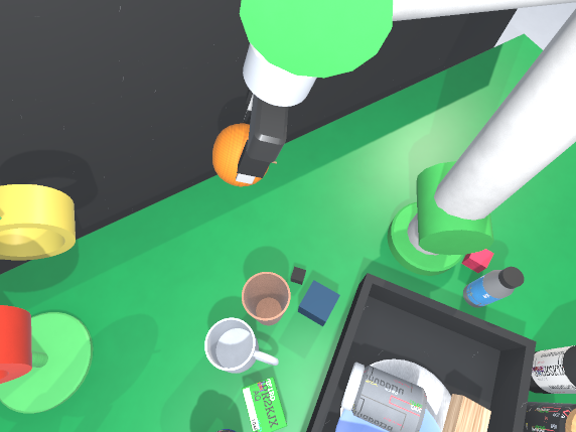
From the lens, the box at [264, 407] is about fifty-five centimetres away.
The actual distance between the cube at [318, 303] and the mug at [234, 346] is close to fifteen centimetres.
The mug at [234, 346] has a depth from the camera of sixty-two centimetres.
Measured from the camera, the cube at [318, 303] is sixty-one centimetres away.
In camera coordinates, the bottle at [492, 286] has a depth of fifty-eight centimetres.
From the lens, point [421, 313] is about sixty-two centimetres away.
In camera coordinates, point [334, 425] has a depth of fifty-eight centimetres.
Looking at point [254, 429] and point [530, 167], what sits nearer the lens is point [530, 167].
